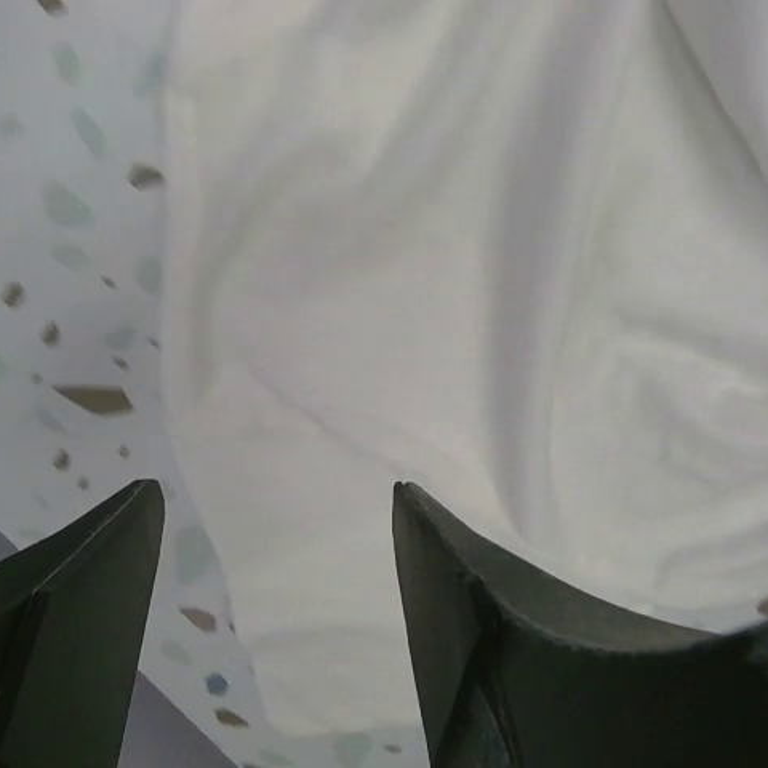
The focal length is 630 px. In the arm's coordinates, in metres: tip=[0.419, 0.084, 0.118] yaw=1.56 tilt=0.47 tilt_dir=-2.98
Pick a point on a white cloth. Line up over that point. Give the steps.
White cloth: pixel (488, 240)
Going straight down, the gripper lands at: (309, 352)
Gap right in the picture ≈ 0.065 m
Gap up in the picture ≈ 0.045 m
Picture right, in the arm's axes = (cos(yaw), sin(yaw)) = (cos(1.56), sin(1.56)) = (0.011, 1.000)
Picture up, in the arm's axes = (-sin(yaw), cos(yaw)) = (-1.000, 0.011)
Move = gap right × picture right + gap up × picture up = 0.065 × (0.011, 1.000) + 0.045 × (-1.000, 0.011) = (-0.044, 0.065) m
Goal = tip + move = (0.419, 0.084) + (-0.044, 0.065) = (0.375, 0.149) m
Distance to move = √((-0.044)² + 0.065²) = 0.078 m
Lined up already (within 0.02 m)? 0.078 ≥ 0.02, so no
